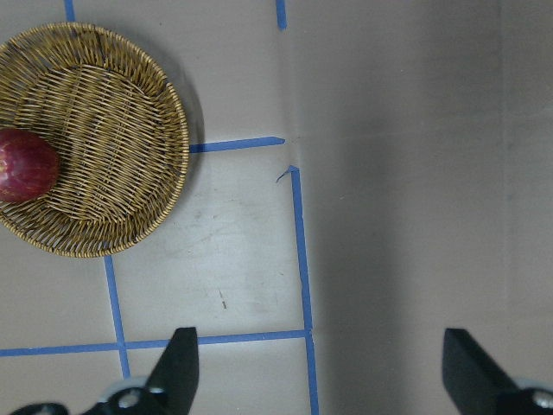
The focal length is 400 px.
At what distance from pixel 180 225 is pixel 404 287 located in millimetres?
280

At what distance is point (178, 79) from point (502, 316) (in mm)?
474

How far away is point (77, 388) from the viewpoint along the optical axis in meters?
0.519

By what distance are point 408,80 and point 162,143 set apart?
0.941 feet

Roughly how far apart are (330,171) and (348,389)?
27.5 centimetres

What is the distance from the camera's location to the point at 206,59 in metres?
0.450

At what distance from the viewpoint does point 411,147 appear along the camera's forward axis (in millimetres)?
456

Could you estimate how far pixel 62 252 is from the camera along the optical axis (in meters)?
0.458

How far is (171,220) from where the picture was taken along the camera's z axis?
479 mm

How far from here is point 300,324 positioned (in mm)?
492

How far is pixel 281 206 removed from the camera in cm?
47.2

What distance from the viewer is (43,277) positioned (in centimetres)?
49.7

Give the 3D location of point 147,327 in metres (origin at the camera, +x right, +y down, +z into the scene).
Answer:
(-0.167, 0.152, 0.502)

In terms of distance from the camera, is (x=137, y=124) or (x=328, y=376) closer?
(x=137, y=124)

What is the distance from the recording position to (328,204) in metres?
0.469

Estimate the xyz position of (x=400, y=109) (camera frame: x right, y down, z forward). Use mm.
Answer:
(135, -109, 450)

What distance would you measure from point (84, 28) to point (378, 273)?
421 millimetres

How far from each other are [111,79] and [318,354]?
40.7 centimetres

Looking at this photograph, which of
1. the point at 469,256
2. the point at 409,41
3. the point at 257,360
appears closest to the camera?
the point at 409,41

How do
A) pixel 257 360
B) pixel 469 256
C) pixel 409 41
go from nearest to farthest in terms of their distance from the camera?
pixel 409 41 < pixel 469 256 < pixel 257 360

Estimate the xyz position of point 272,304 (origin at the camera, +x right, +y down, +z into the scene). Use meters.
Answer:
(-0.010, 0.120, 0.490)

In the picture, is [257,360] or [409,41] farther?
[257,360]

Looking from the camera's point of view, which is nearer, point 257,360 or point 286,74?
point 286,74
